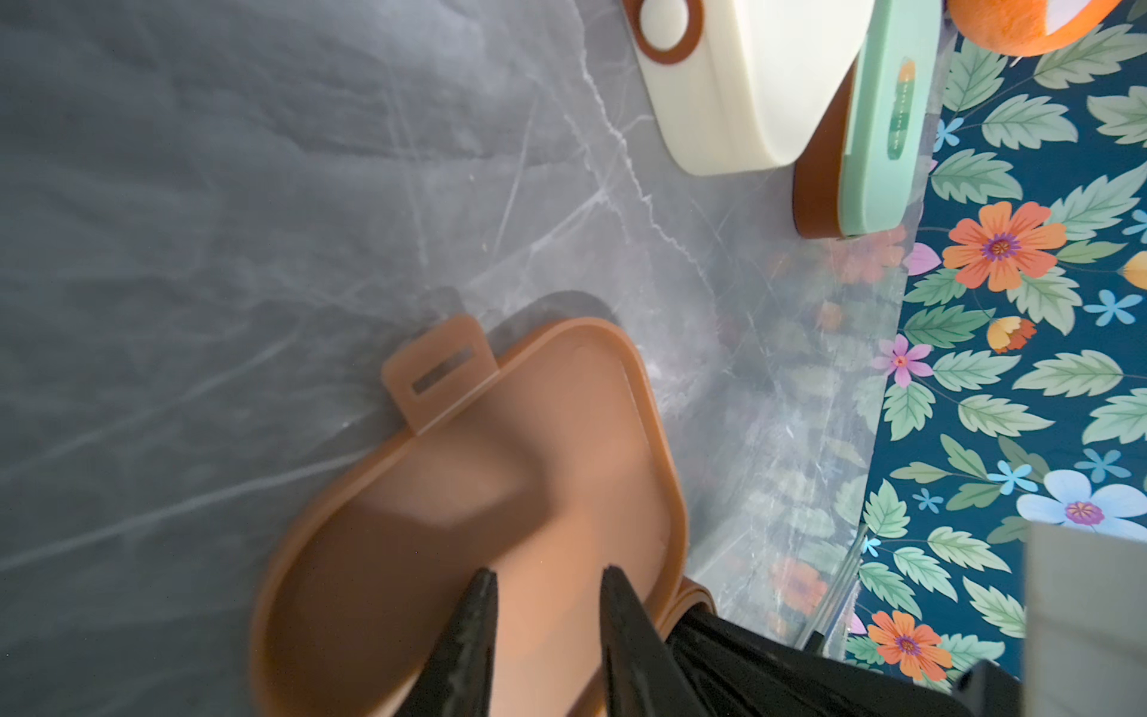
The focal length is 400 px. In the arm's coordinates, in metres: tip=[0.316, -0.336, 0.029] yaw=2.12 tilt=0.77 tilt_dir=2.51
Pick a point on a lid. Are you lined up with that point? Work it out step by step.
Lid: pixel (523, 481)
Spot straight below the gripper: (526, 563)
Error right in the image ≈ 0.000 m
Error up in the image ≈ 0.022 m
Image right, in the arm's axes = (cos(yaw), sin(yaw)) = (cos(2.12), sin(2.12)) = (-0.522, 0.853)
Image up, in the arm's axes = (-sin(yaw), cos(yaw)) = (-0.853, -0.522)
Move = error right × image right + error up × image up = 0.000 × (-0.522, 0.853) + 0.022 × (-0.853, -0.522) = (-0.019, -0.011) m
New position = tip + move = (0.316, -0.336) + (-0.019, -0.011) = (0.297, -0.347) m
Distance to move = √((-0.019)² + (-0.011)²) = 0.022 m
Lined up (within 0.02 m)? 0.022 ≥ 0.02, so no
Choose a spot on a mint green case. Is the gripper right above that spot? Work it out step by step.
Mint green case: pixel (898, 53)
Spot straight below the gripper: (526, 563)
Error right in the image ≈ 0.175 m
Error up in the image ≈ 0.152 m
Image right, in the arm's axes = (cos(yaw), sin(yaw)) = (cos(2.12), sin(2.12)) = (-0.522, 0.853)
Image up, in the arm's axes = (-sin(yaw), cos(yaw)) = (-0.853, -0.522)
Move = error right × image right + error up × image up = 0.175 × (-0.522, 0.853) + 0.152 × (-0.853, -0.522) = (-0.221, 0.070) m
New position = tip + move = (0.316, -0.336) + (-0.221, 0.070) = (0.095, -0.266) m
Distance to move = √((-0.221)² + 0.070²) = 0.232 m
Lined up (within 0.02 m)? 0.232 ≥ 0.02, so no
